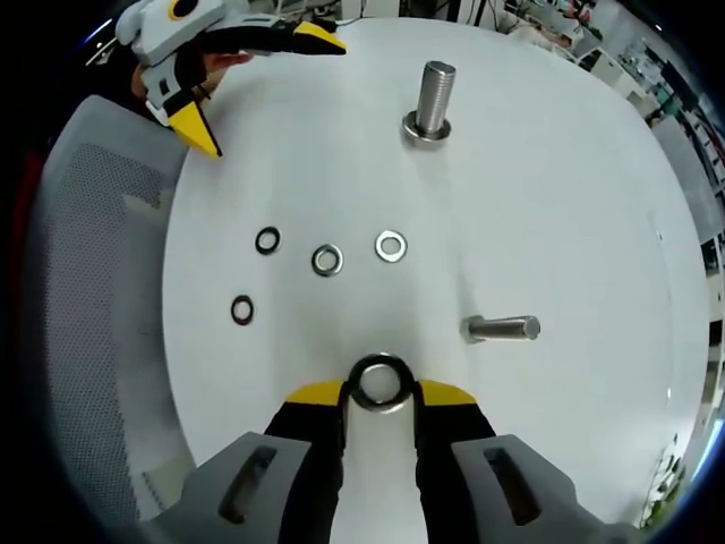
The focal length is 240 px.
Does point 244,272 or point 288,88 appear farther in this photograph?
point 288,88

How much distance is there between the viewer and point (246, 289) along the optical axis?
0.457 feet

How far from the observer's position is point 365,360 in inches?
5.01

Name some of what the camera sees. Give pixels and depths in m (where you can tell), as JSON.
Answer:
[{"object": "thin small bolt", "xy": [502, 330], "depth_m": 0.091}, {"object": "dark ring washer", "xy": [381, 380]}, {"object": "large upright bolt", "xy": [431, 99], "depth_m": 0.115}]

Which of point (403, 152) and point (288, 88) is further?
point (288, 88)

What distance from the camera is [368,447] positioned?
11.8cm

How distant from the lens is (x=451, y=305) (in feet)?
0.439

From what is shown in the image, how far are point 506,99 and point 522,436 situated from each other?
1.025ft

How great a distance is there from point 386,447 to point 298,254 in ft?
0.426

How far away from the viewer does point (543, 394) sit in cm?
11.8

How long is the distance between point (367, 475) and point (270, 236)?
0.167 meters

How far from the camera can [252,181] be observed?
0.156m

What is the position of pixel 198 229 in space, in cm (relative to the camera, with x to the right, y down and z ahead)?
(-13.3, -3.7, 15.0)

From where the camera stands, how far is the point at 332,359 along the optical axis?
0.130 m

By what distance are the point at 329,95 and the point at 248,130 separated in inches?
3.19

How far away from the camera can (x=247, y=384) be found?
12.7cm

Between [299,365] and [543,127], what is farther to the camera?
[543,127]

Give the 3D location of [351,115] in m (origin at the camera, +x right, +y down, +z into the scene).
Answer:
(-0.015, -0.135, 0.167)
